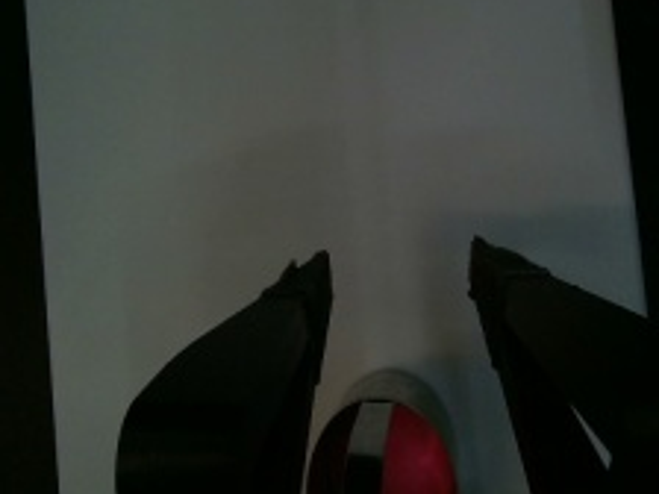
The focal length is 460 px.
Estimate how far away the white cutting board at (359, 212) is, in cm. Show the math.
True size ≈ 28.0 cm
Edges: (42, 232), (629, 195)
Apparent size = √((629 − 42)² + (232 − 195)²) = 588 px
Depth = focal length × true size / apparent size = 460 × 28.0 / 588 = 21.9 cm
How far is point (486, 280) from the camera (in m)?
0.129
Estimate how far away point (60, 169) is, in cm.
23.2
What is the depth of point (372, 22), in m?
0.214
